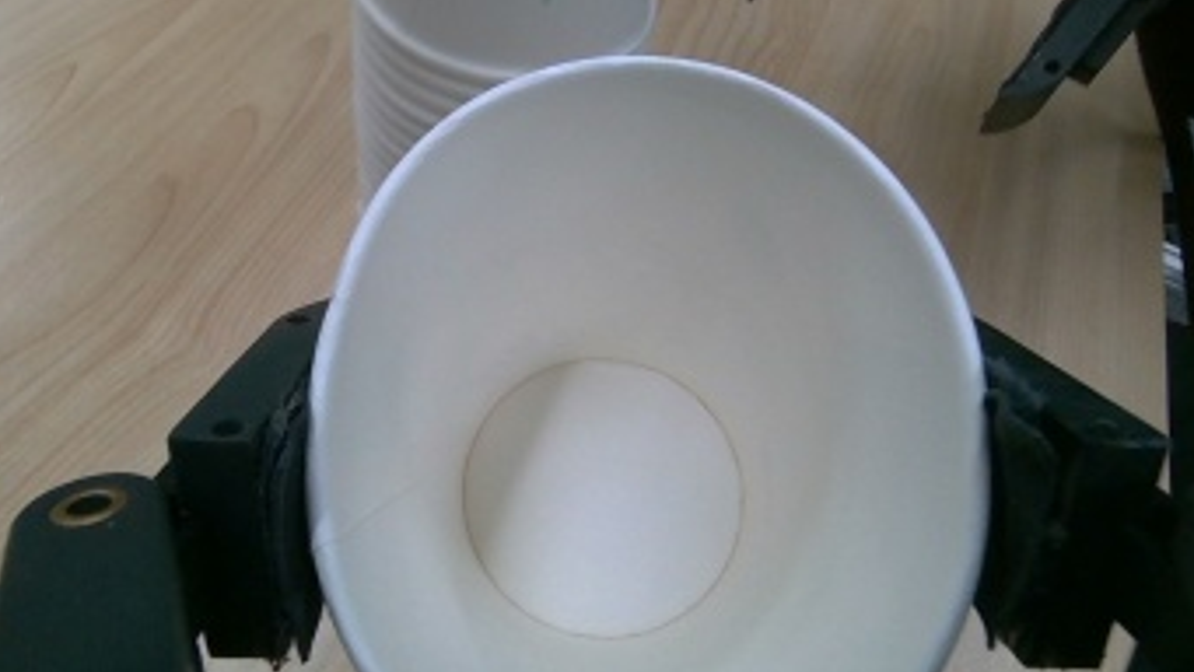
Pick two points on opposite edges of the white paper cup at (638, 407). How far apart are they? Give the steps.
True size ≈ 6.7 cm
Opposite edges: (313, 407), (978, 407)
Apparent size = 978 - 313 = 665 px
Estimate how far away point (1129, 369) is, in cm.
28.4
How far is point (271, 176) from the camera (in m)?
0.264
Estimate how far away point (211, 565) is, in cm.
7.0
